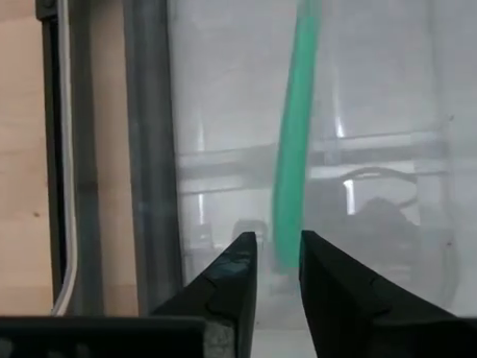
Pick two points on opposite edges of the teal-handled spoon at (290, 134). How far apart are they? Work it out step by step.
Physical span ≈ 1.6 cm
Opposite edges: (279, 134), (307, 136)
Span in the image = √((307 - 279)² + (136 - 134)²) = 28 px
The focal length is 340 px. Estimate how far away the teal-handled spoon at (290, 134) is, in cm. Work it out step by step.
Depth = focal length · physical span / span in the image = 340 · 1.6 / 28 = 19.4 cm
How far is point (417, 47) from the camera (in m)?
0.181
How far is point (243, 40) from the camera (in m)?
0.198
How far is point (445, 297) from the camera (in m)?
0.173
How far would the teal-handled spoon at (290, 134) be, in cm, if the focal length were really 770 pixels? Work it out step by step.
Depth = focal length · physical span / span in the image = 770 · 1.6 / 28 = 44.0 cm
